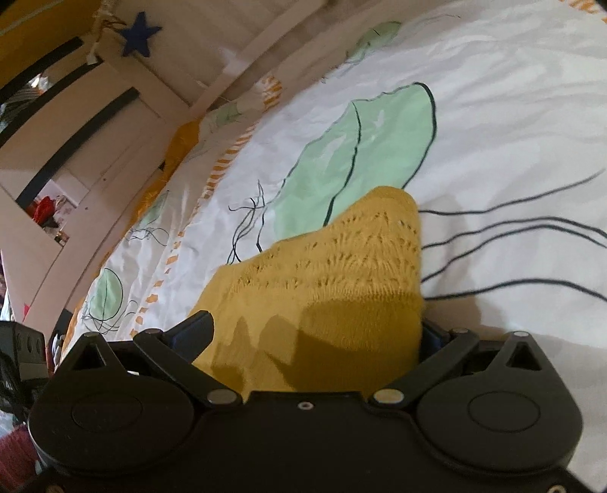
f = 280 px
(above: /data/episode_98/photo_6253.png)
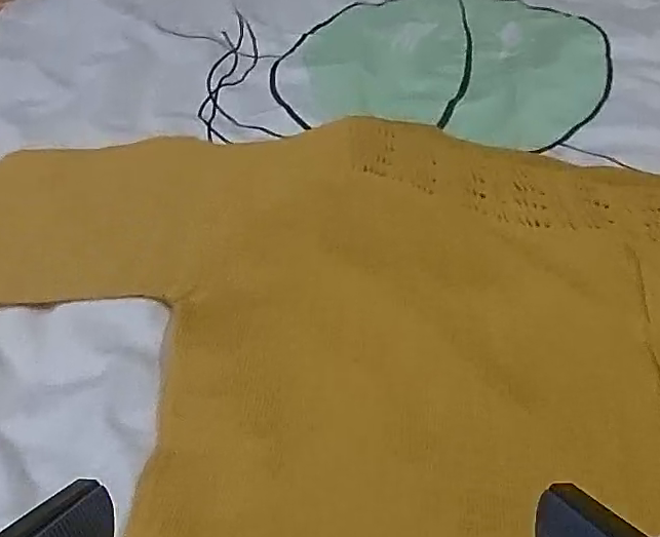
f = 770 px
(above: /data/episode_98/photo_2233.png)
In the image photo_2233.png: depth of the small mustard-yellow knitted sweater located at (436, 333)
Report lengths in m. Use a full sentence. The camera's distance to the small mustard-yellow knitted sweater located at (436, 333) comes out to 0.303 m.
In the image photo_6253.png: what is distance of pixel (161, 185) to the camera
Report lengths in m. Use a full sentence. Pixel (161, 185) sits 0.918 m from the camera.
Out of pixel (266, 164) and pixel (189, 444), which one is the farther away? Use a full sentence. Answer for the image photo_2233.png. Of pixel (266, 164) and pixel (189, 444), the camera is farther from pixel (266, 164).
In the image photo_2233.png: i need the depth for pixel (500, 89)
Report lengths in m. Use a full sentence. Pixel (500, 89) has a depth from the camera of 0.472 m.
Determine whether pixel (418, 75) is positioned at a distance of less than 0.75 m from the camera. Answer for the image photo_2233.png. yep
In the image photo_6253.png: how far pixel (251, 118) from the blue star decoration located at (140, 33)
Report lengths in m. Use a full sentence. The real-world distance between pixel (251, 118) and the blue star decoration located at (140, 33) is approximately 0.754 m.
